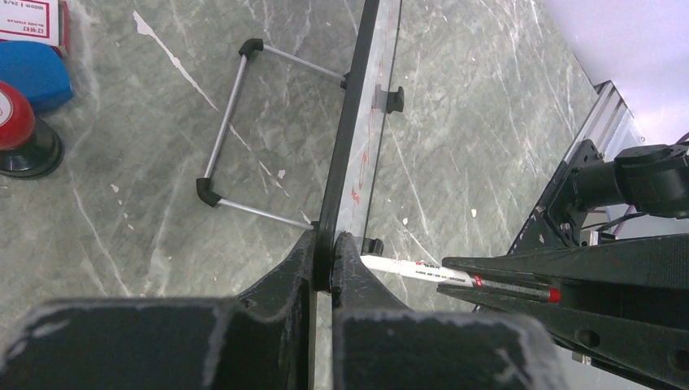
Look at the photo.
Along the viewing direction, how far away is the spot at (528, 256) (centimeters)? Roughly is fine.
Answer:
It's roughly 19 centimeters from the lens.
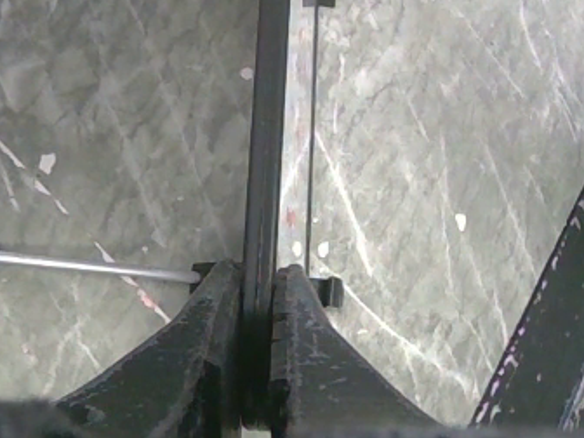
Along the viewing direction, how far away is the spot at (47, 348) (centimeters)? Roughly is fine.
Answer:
It's roughly 29 centimeters from the lens.
